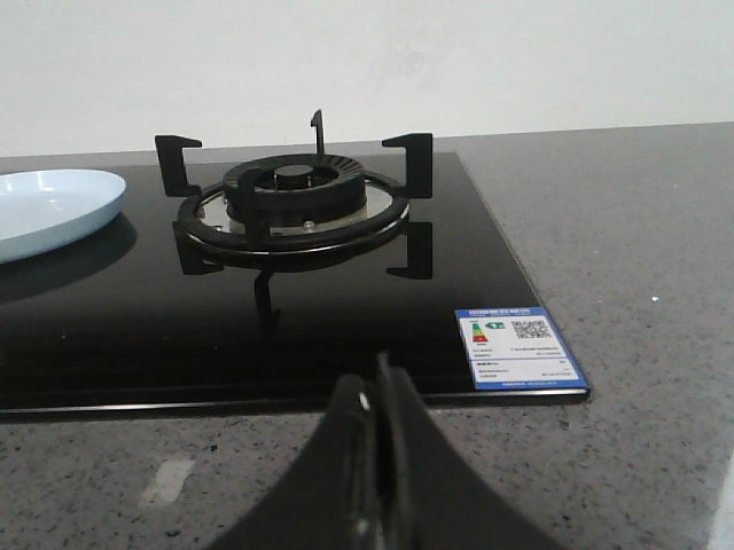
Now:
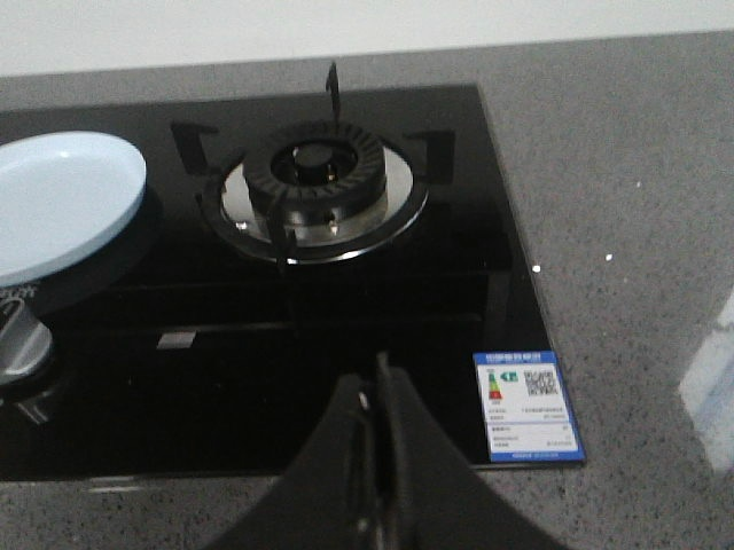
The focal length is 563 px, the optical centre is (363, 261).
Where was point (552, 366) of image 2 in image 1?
[543, 317]
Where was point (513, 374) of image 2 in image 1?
[499, 323]
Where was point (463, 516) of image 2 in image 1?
on the gripper
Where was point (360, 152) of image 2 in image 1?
[341, 172]
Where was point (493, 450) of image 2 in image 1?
[479, 380]
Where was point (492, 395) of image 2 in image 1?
[476, 339]
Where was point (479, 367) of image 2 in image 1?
[462, 319]
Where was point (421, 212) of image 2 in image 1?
[401, 221]
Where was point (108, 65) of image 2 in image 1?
[109, 149]
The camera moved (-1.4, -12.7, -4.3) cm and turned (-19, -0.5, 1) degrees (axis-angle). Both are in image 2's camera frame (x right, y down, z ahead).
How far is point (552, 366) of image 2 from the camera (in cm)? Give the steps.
Match in image 1: (543, 317)
Lens distortion: small
With the camera's turn undone = (543, 317) rotated by (19, 0.5, -1) degrees = (552, 124)
Shift in y = 124 − 366 = -242 px
Pixels from centre = 124 − 261 = -137 px
Depth = (focal length × move down − pixels from centre × move ahead) ÷ shift = (563 × (-12.7) − (-137) × (-4.3)) ÷ (-242) = (-7150.1 − 589.1) ÷ (-242) = -7739.2 ÷ (-242) = 32.0 cm
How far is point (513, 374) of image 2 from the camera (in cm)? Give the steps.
Match in image 1: (499, 323)
Lens distortion: small
With the camera's turn undone = (499, 323) rotated by (19, 0.5, -1) degrees = (506, 131)
Shift in y = 131 − 374 = -243 px
Pixels from centre = 131 − 261 = -130 px
Depth = (focal length × move down − pixels from centre × move ahead) ÷ shift = (563 × (-12.7) − (-130) × (-4.3)) ÷ (-243) = (-7150.1 − 559) ÷ (-243) = -7709.1 ÷ (-243) = 31.7 cm
